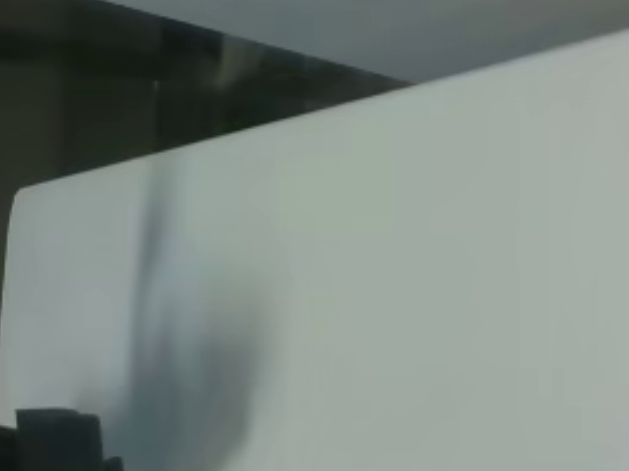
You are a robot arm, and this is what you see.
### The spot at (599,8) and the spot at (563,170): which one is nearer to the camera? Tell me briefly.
Pretty sure it's the spot at (563,170).

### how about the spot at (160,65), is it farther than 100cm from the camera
yes

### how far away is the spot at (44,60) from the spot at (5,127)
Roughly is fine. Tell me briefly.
It's about 10cm.

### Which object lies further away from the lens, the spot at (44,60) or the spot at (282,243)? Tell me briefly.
The spot at (44,60) sits farther back.

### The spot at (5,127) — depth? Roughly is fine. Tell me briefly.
172cm.

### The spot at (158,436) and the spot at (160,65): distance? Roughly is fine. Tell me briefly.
Somewhere around 127cm.

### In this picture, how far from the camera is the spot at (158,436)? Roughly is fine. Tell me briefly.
Estimated at 58cm.

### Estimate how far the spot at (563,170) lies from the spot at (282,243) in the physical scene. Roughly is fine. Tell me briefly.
Approximately 17cm.

